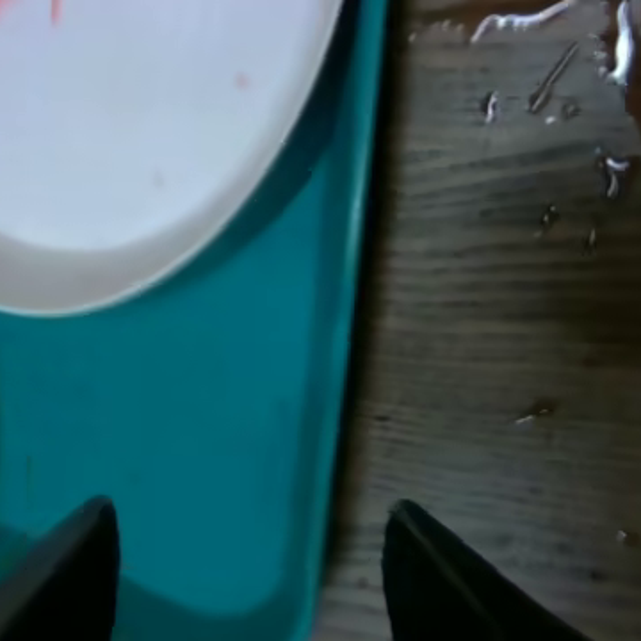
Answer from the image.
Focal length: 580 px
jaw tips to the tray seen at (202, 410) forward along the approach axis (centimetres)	6.5
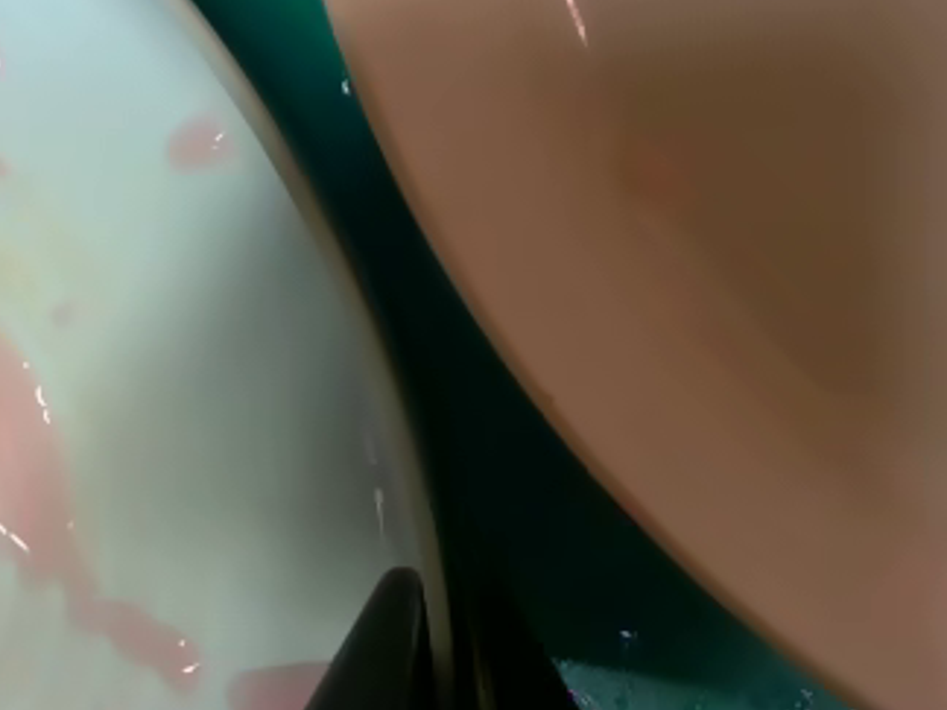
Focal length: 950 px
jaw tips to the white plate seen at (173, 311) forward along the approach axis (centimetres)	1.8
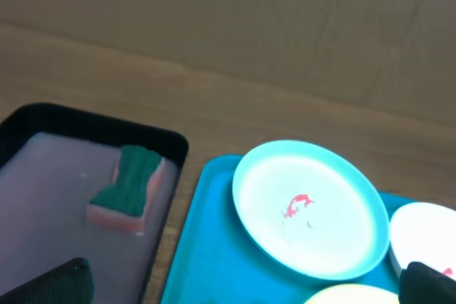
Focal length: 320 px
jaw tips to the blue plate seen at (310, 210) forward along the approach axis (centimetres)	24.4
